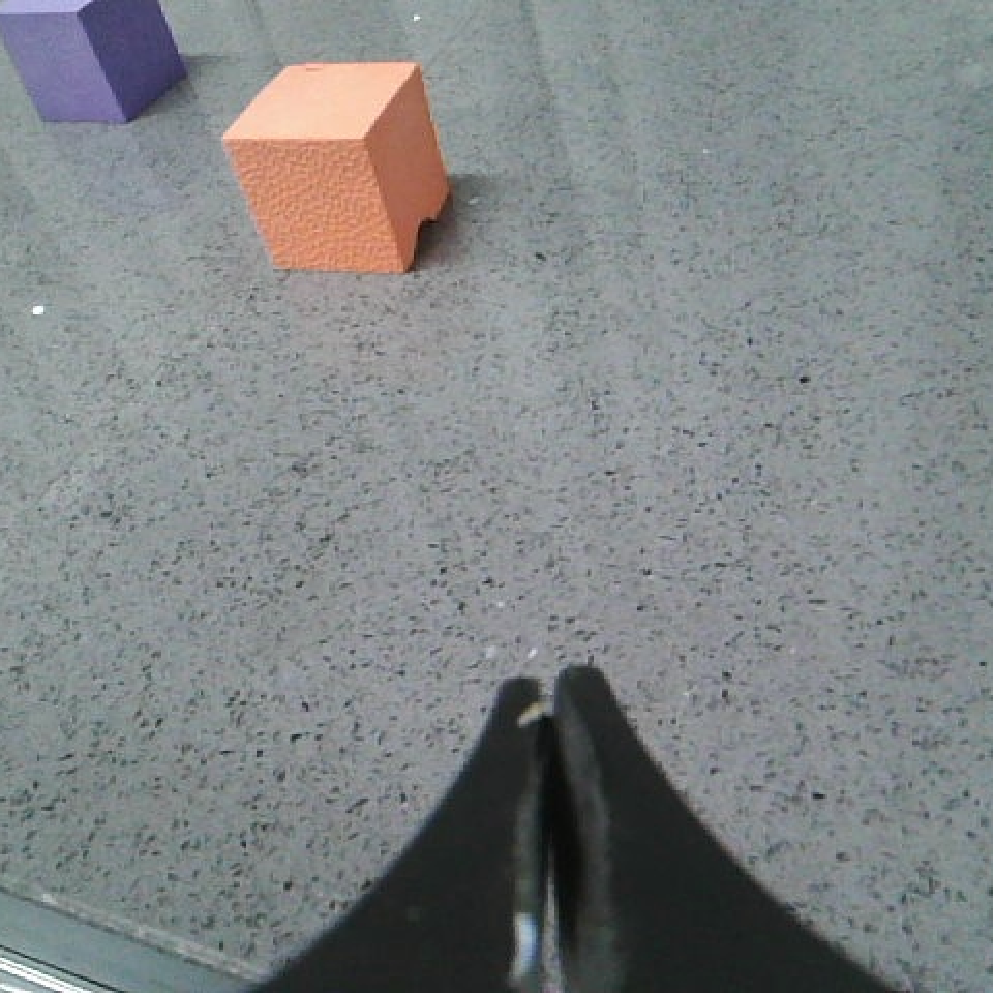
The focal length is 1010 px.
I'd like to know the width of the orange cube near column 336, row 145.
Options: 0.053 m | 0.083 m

0.083 m

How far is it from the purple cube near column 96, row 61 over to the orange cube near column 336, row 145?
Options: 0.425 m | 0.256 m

0.256 m

